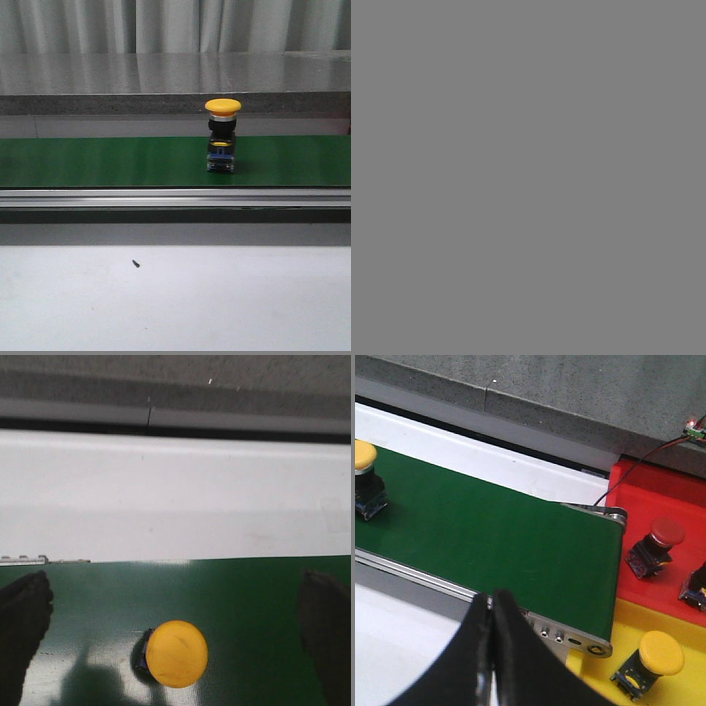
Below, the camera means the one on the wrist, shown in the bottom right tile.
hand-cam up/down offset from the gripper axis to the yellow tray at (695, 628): 16.7 cm down
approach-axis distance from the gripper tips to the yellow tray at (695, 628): 22.1 cm
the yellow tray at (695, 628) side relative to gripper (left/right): right
